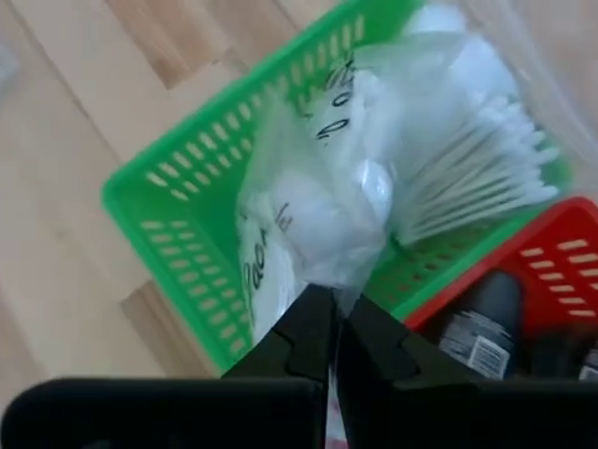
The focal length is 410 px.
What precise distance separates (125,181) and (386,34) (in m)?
0.13

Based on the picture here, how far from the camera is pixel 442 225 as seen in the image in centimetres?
17.4

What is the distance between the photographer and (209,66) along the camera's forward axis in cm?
22.3

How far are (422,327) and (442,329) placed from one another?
1.1 centimetres

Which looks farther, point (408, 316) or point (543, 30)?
point (543, 30)

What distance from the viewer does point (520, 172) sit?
14.4 centimetres

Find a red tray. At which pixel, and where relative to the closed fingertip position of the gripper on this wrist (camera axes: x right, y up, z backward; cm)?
[540, 299], offset (11.4, -1.9, -9.6)

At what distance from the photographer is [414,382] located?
5.7 cm

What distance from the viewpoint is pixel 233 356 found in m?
0.16

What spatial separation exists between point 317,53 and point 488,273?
0.409 feet

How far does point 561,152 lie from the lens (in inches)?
5.28

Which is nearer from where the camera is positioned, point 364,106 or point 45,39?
point 364,106

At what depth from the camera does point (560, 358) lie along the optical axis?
0.16m

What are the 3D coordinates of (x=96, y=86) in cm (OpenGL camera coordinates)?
(-11.4, 7.7, -22.4)

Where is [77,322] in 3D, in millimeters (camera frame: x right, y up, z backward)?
(-119, -52, -212)

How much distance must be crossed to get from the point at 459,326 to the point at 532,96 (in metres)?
0.10

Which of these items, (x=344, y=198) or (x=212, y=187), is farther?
(x=212, y=187)

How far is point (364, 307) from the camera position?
0.287 ft
